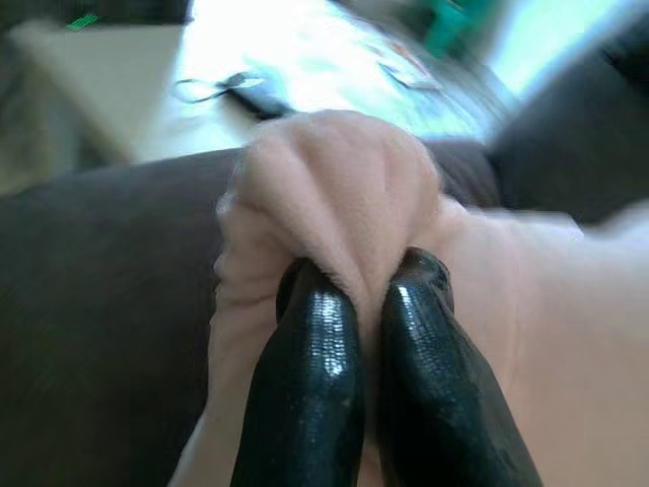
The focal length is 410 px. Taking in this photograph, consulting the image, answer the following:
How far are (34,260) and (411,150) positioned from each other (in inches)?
7.90

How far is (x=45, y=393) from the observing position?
0.183 metres

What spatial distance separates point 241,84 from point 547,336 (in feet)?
2.474

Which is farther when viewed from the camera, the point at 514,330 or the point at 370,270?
the point at 514,330

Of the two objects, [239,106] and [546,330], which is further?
[239,106]

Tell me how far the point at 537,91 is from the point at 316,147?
56.3cm

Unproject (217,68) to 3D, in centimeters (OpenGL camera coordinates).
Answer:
(-21.3, 33.8, -79.4)

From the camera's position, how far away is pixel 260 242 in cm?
10.1

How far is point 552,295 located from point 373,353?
71 millimetres

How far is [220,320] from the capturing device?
0.402ft

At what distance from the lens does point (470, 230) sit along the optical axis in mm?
123

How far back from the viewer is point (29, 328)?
0.189m

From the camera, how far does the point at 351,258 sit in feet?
0.241

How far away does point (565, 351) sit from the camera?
105 millimetres

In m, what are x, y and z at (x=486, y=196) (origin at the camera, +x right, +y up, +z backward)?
(0.208, 0.062, -0.542)

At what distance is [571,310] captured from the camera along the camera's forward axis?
0.365 ft

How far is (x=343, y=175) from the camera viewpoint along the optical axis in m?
0.083

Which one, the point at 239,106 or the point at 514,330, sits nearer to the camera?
the point at 514,330

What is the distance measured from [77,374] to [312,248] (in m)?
0.172

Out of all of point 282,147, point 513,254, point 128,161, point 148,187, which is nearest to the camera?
point 282,147

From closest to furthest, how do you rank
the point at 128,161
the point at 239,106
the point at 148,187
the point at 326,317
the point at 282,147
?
the point at 326,317 < the point at 282,147 < the point at 148,187 < the point at 128,161 < the point at 239,106

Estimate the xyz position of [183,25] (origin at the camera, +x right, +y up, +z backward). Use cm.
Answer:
(-29.6, 44.5, -83.8)

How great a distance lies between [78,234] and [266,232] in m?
0.174
